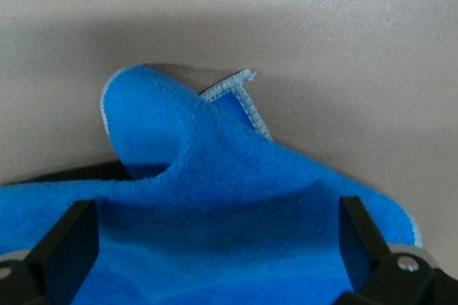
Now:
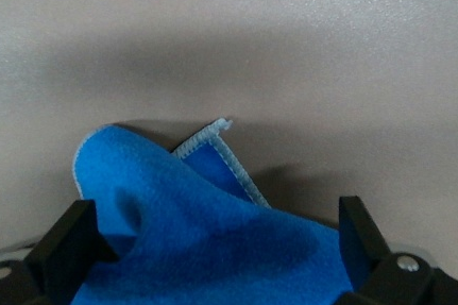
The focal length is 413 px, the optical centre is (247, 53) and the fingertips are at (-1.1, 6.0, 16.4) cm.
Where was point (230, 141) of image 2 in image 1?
[251, 92]
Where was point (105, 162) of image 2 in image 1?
[139, 92]
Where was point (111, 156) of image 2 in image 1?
[145, 88]
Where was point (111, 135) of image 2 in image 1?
[142, 72]
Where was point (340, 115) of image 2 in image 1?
[354, 78]
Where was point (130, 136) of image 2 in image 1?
[161, 75]
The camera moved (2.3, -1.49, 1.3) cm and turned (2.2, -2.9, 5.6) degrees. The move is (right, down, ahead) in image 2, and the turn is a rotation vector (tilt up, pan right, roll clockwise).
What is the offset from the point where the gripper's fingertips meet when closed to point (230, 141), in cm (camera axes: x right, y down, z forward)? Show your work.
Match in image 1: (251, 92)
Lens distortion: small
Without the rotation = (251, 92) rotated by (-2.2, 2.9, -5.6) degrees = (277, 107)
Shift in x = 277 - 230 = 47 px
Pixels from centre = 277 - 247 = 30 px
Depth = (focal length * move right - pixels from centre * move ahead) / shift = (413 * 2.3 - 30 * 1.3) / 47 = (949.9 - 39) / 47 = 910.9 / 47 = 19.4 cm
Right of the camera = (x - centre x) * depth / focal length = (230 - 247) * 19.4 / 413 = -0.8 cm
Down from the camera = (y - centre y) * depth / focal length = (141 - 53) * 19.4 / 413 = 4.1 cm
From the fingertips = (right, down, depth) - fingertips = (-0.8, 4.1, 19.4) - (-1.1, 6.0, 16.4) = (0.3, -1.9, 3.0) cm
Between the fingers? no
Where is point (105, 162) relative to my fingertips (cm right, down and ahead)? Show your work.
Match in image 1: (139, 92)
Lens distortion: small
Without the rotation = (139, 92) rotated by (-2.2, 2.9, -5.6) degrees = (166, 117)
Shift in x = 166 - 105 = 61 px
Pixels from centre = 166 - 247 = -81 px
Depth = (focal length * move right - pixels from centre * move ahead) / shift = (413 * 2.3 - (-81) * 1.3) / 61 = (949.9 - (-105.3)) / 61 = 1055.2 / 61 = 17.3 cm
Right of the camera = (x - centre x) * depth / focal length = (105 - 247) * 17.3 / 413 = -5.9 cm
Down from the camera = (y - centre y) * depth / focal length = (162 - 53) * 17.3 / 413 = 4.6 cm
From the fingertips = (right, down, depth) - fingertips = (-5.9, 4.6, 17.3) - (-1.1, 6.0, 16.4) = (-4.8, -1.4, 0.9) cm
Between the fingers? maybe
